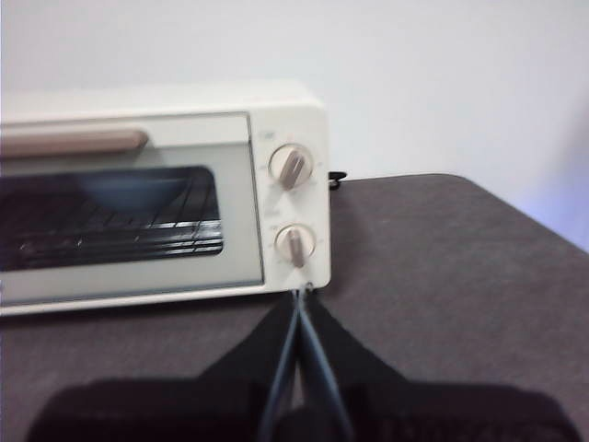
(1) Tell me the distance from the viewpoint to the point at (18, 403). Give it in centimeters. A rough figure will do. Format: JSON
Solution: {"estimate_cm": 31}
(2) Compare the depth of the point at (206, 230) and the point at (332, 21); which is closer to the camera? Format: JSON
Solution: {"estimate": "point at (206, 230)"}
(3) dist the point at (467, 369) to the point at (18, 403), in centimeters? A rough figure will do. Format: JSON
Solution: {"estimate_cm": 35}
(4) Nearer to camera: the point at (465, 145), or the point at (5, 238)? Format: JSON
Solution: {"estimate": "point at (5, 238)"}
